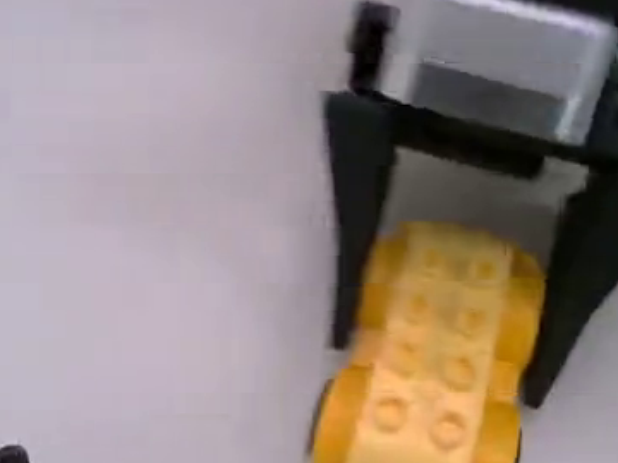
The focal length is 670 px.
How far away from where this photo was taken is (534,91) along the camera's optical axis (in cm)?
14.5

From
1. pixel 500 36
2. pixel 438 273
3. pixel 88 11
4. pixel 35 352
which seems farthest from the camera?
pixel 88 11

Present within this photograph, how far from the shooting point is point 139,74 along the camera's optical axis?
0.35 m

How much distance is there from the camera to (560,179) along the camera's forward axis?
0.27 meters

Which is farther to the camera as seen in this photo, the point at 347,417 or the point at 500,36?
the point at 347,417

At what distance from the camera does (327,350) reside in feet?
0.81

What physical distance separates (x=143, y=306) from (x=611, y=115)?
18.5 centimetres

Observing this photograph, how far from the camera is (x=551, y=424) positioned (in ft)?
0.72

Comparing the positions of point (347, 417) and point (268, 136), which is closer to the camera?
point (347, 417)

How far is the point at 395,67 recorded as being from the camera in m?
0.16

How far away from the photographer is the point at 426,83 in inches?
6.18

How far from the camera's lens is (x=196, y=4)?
0.37 metres

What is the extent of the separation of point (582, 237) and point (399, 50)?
0.275ft

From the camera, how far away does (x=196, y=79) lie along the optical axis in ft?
1.11

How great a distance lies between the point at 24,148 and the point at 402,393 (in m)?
0.23

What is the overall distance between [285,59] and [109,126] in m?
0.09

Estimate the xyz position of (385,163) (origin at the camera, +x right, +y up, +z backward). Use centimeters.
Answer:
(2.4, 2.1, -20.4)

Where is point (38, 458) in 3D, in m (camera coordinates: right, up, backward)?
(-0.095, -0.081, -0.242)

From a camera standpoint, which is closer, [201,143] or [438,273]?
[438,273]

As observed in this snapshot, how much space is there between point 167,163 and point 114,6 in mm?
127

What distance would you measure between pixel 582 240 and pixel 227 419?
0.443ft

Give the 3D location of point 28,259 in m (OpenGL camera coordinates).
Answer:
(-0.118, -0.012, -0.292)

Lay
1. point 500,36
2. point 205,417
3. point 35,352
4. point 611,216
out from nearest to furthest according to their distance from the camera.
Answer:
point 500,36 → point 611,216 → point 205,417 → point 35,352
